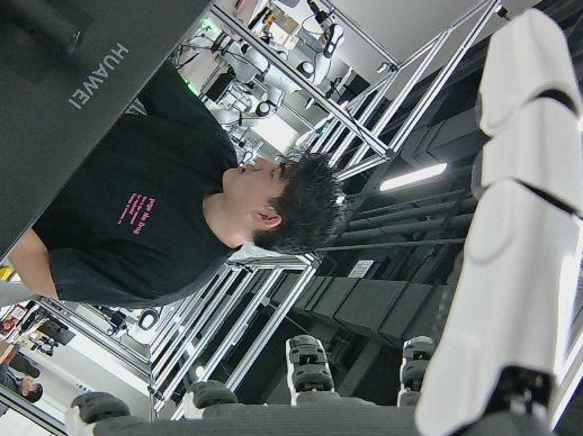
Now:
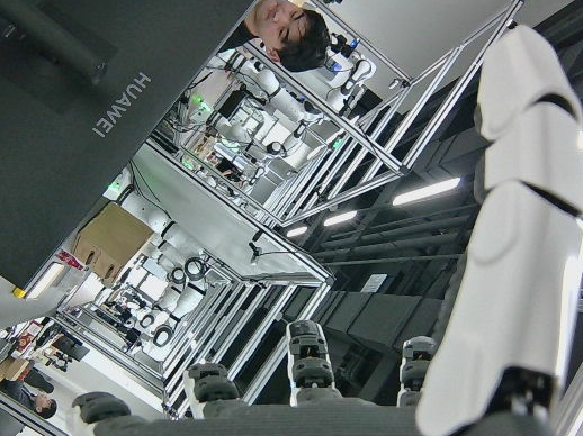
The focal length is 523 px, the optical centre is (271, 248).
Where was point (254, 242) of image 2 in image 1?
hidden
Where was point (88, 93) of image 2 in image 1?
[64, 64]
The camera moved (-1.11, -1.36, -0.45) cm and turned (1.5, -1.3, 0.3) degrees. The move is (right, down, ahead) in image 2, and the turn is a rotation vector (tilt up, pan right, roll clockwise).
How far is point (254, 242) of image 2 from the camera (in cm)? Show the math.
Same point in image 1: hidden, so can't triangulate
Estimated depth ~ 256.3 cm
